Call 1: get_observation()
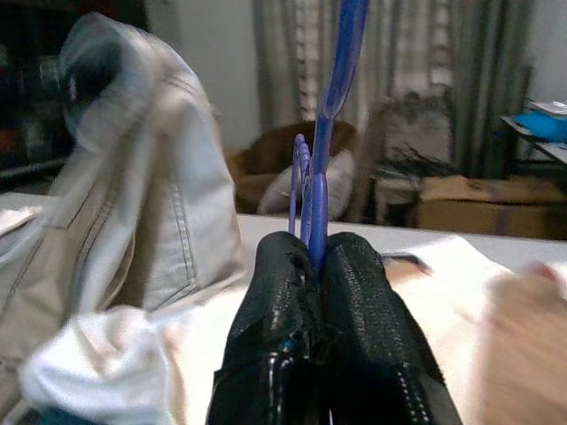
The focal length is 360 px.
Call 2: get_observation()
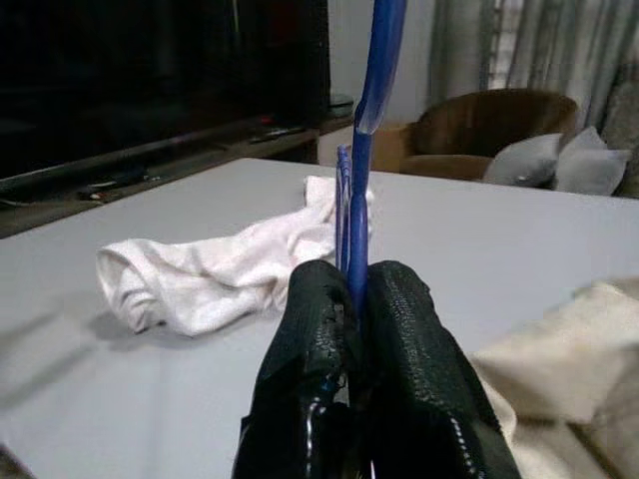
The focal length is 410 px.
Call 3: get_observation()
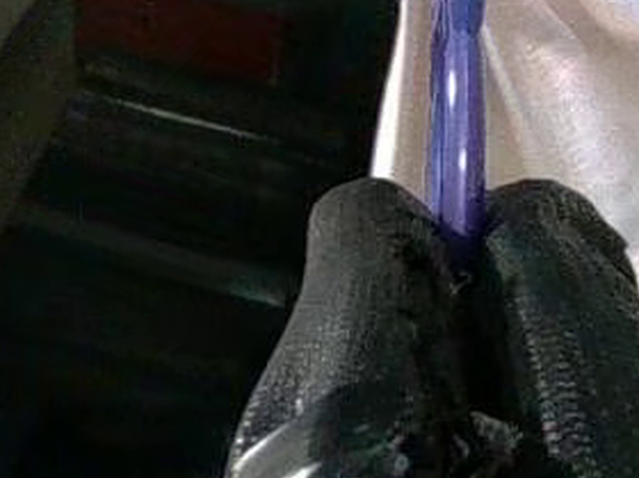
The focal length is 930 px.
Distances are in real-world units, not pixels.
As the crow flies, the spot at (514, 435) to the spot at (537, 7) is six inches.
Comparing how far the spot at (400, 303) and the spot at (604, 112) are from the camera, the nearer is the spot at (400, 303).
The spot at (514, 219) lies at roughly three inches from the camera.
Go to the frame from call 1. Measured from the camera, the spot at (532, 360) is six inches away.
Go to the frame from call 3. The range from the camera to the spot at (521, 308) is three inches.
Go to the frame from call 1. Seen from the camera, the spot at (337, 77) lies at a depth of three inches.
